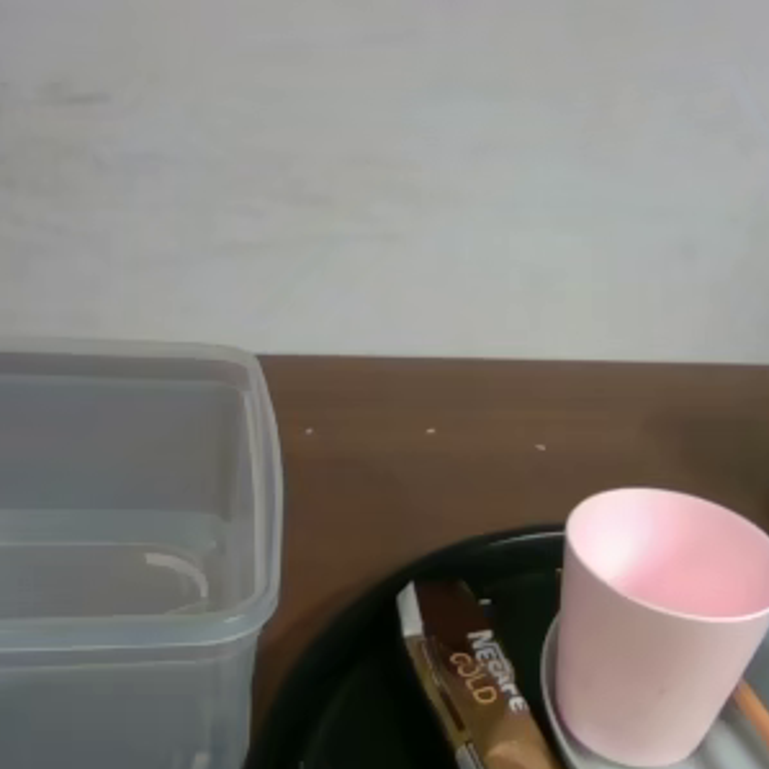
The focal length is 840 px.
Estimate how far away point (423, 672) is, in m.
0.325
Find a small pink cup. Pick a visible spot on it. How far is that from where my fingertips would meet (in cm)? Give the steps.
Where the fingertips would meet: pixel (395, 760), depth ≈ 9.5 cm
Small pink cup: pixel (677, 569), depth ≈ 32.4 cm
Ahead = object depth - fingertip depth = 32.4 - 9.5 = 22.9 cm
Right of the fingertips ≈ 10.7 cm
Down from the fingertips ≈ 0.7 cm
Total distance = √(ahead² + right² + down²) = √(22.9² + 10.7² + 0.7²) = 25.3 cm
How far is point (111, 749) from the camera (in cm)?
23.1
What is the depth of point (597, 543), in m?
0.315
